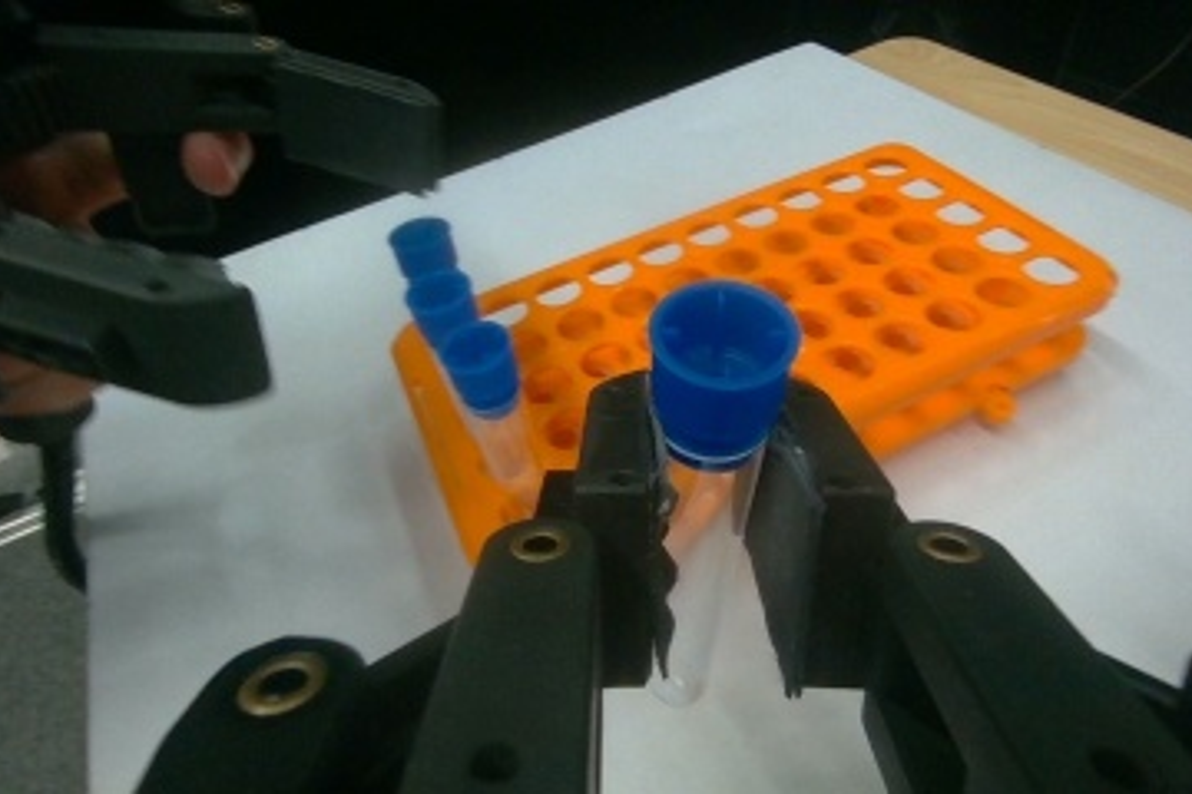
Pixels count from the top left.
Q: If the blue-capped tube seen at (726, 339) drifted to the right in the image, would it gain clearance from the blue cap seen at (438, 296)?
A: yes
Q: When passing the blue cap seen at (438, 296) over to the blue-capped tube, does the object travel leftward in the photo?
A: no
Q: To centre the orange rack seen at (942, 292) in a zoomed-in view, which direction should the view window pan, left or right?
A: right
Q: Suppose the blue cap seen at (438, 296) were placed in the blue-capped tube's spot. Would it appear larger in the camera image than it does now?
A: yes
